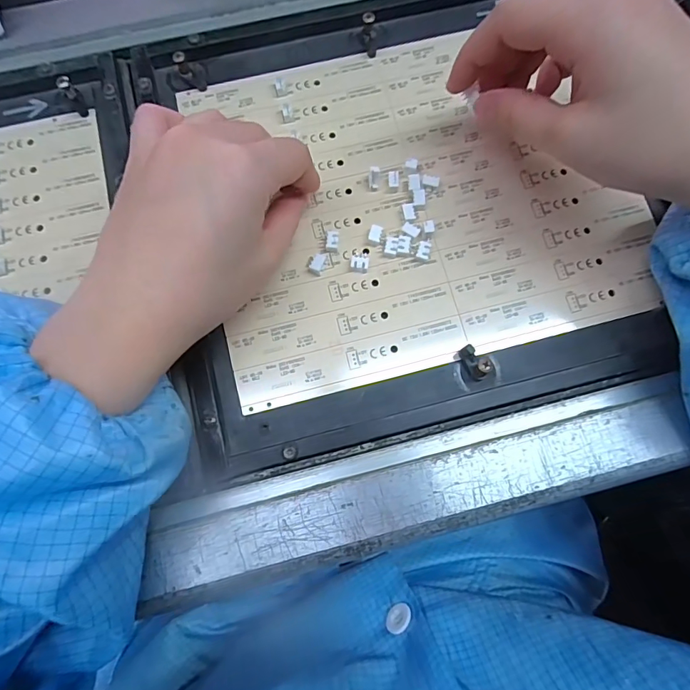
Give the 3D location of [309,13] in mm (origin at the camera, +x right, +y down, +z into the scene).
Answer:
(-23, -214, 293)

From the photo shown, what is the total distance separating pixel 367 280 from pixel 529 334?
0.097 meters

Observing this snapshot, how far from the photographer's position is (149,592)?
0.211 meters

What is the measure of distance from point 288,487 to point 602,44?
237mm

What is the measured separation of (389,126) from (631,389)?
0.682ft

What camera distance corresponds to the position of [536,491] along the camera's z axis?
0.224 m

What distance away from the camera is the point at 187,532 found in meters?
0.220

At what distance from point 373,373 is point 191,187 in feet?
0.425

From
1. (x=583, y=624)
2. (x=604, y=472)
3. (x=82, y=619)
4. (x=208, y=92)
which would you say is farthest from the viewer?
(x=208, y=92)

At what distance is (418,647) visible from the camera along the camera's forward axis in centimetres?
27.6

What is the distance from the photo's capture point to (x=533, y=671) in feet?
0.787

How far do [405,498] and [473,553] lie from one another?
23.0cm

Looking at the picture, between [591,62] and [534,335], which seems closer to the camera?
[591,62]

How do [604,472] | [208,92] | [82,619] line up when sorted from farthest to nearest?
[208,92] > [604,472] > [82,619]

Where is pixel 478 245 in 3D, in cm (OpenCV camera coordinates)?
(7.9, -5.8, 26.4)

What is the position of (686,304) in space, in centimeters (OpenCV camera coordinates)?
(16.6, -2.0, 21.6)

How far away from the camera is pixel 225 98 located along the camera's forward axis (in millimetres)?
286

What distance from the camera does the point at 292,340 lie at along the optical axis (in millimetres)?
250

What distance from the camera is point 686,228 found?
0.222 m

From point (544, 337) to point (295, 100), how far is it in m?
0.210

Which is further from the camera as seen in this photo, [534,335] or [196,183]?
[534,335]

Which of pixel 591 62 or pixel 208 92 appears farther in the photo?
pixel 208 92

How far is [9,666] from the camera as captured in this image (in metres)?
0.190
